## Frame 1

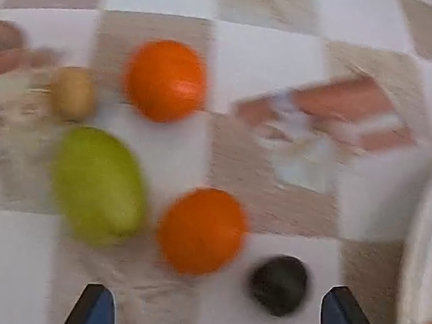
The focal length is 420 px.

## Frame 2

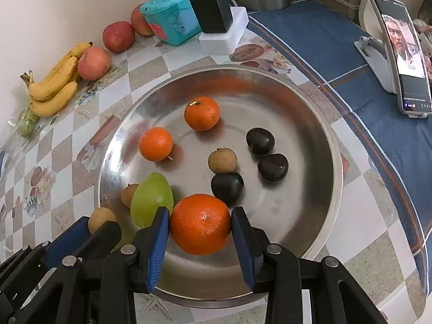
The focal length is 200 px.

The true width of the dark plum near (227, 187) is 1.1 in.
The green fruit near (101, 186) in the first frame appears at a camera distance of 6.1 in.
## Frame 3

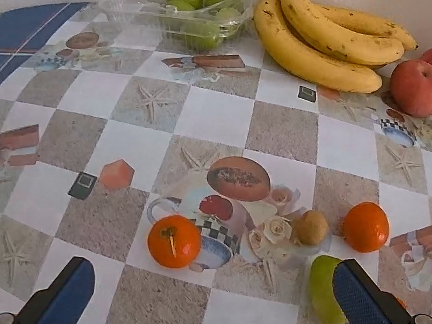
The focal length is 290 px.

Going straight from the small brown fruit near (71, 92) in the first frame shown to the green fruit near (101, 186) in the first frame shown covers 2.2 in.
